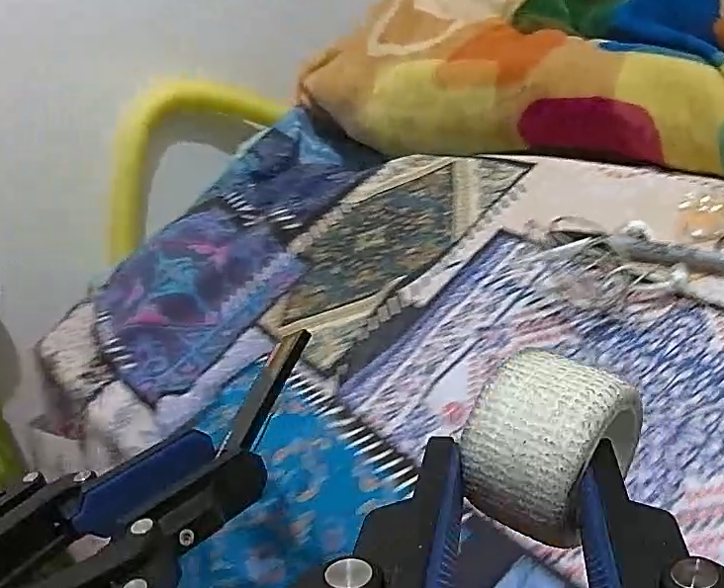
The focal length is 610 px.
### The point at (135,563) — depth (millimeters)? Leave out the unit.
137

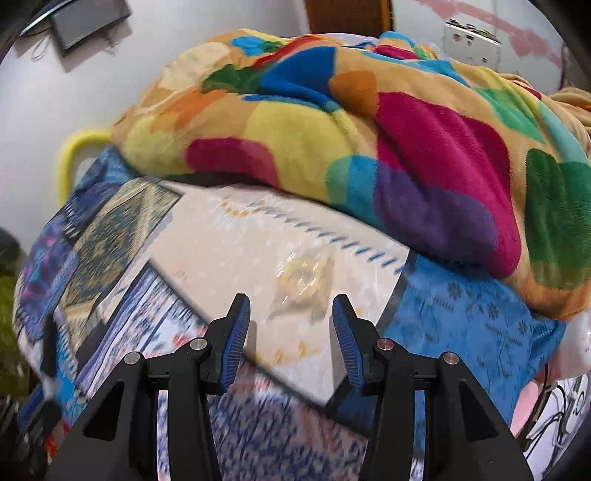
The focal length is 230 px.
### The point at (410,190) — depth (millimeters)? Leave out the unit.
167

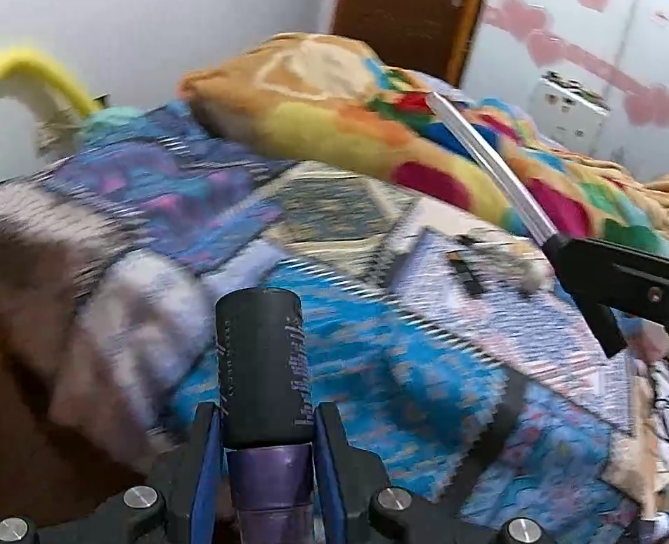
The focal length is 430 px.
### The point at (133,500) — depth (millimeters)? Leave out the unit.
68

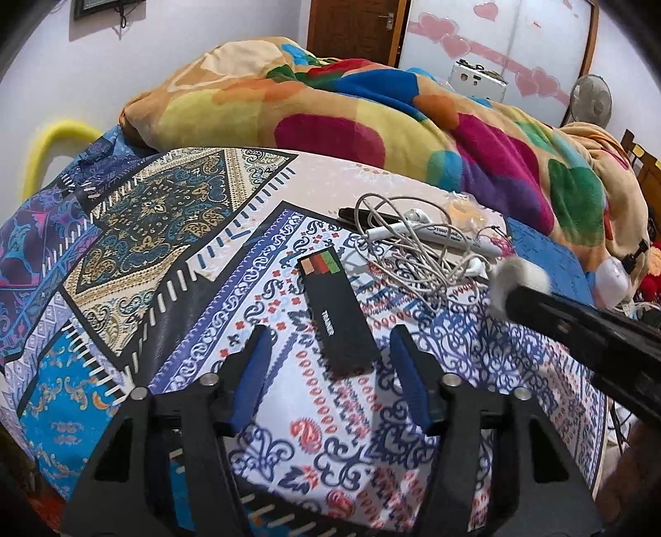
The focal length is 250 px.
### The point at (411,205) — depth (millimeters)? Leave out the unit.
205

